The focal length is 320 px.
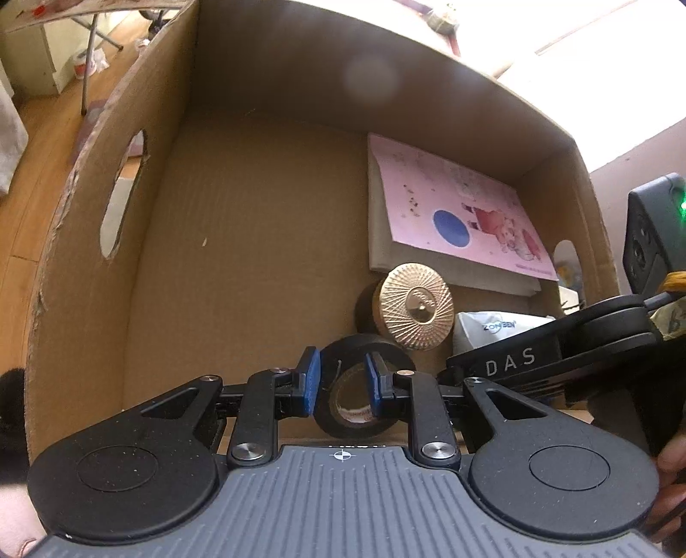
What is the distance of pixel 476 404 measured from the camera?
0.276 ft

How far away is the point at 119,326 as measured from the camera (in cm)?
15.5

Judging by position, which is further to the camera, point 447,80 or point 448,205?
point 448,205

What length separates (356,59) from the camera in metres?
0.179

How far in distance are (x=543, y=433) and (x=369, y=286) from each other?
0.177m

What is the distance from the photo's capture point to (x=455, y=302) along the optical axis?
0.265 m

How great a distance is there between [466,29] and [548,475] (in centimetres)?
181.7

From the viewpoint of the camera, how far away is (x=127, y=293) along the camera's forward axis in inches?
6.61

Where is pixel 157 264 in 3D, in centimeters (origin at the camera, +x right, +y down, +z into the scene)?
(-12.3, -1.6, 19.2)

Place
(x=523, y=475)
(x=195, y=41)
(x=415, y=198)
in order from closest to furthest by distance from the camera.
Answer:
(x=523, y=475), (x=195, y=41), (x=415, y=198)

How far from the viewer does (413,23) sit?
1.377 m

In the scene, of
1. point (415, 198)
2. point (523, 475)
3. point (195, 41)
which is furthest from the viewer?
point (415, 198)

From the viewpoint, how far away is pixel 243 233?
0.218 m

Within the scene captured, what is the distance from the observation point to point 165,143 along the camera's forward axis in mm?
188

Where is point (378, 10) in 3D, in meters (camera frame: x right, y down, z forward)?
(0.198, -1.533, 1.296)

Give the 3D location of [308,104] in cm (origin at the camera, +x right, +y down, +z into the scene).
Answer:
(-2.6, -14.0, 22.1)

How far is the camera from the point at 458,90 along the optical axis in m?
0.206

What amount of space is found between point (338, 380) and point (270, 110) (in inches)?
8.01

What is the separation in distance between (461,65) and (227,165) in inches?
7.47

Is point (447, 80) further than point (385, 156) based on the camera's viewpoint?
No

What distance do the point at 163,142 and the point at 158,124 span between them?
24 millimetres

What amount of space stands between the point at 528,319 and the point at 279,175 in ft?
0.744

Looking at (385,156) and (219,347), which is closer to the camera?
(219,347)
